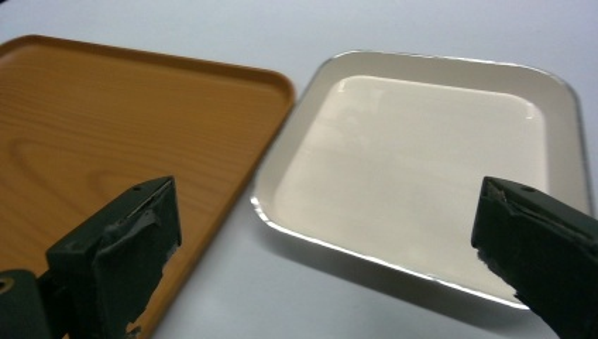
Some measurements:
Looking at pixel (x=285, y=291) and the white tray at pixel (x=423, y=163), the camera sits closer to pixel (x=285, y=291).
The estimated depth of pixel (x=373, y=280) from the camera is 6 inches.
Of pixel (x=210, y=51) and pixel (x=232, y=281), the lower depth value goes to pixel (x=232, y=281).
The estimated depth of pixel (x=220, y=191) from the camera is 7 inches.
